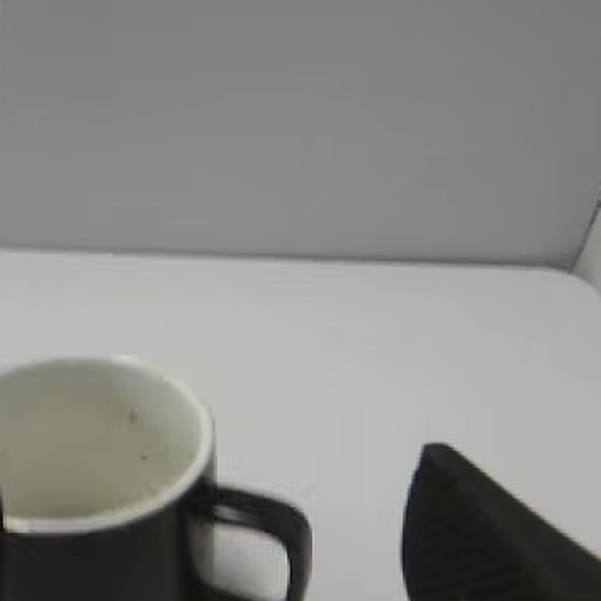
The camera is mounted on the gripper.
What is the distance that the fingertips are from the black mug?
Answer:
Estimated at 0.077m.
